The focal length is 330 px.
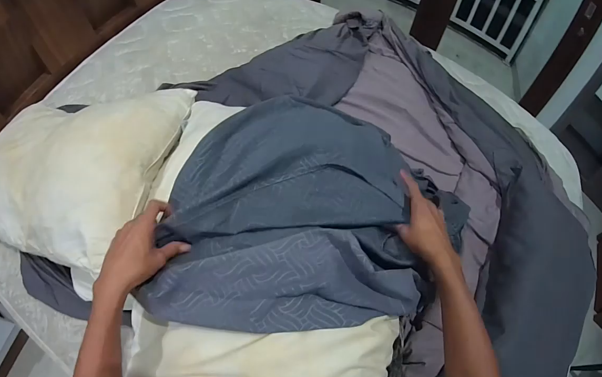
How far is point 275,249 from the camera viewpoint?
0.40 metres

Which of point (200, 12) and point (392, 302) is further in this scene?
point (200, 12)

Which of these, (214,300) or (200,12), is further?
(200,12)

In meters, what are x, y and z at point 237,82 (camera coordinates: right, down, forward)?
(-0.168, -0.305, 0.882)

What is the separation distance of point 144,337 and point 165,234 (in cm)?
17.3

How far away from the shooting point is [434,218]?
444 mm

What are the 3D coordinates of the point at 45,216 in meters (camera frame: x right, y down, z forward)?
(-0.474, 0.036, 0.469)

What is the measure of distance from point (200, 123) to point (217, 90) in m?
0.35

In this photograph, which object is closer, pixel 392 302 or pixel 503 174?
pixel 392 302

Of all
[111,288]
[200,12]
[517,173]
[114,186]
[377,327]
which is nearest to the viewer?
[111,288]

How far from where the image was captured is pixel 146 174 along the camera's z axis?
54.2 cm

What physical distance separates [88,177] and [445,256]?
569 millimetres

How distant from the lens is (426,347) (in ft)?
1.70

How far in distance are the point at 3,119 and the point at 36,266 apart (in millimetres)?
551

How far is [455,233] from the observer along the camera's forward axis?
64.9 centimetres

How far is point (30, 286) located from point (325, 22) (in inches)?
52.51

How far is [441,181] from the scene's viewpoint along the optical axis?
0.83 metres

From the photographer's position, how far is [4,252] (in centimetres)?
58.3

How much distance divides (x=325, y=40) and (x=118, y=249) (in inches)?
37.34

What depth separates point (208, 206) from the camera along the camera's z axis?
1.364 ft

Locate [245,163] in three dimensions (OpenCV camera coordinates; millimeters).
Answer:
(-78, -36, 456)

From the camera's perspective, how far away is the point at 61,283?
0.56 meters

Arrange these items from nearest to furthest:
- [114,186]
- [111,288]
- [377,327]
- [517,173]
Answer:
[111,288], [377,327], [114,186], [517,173]
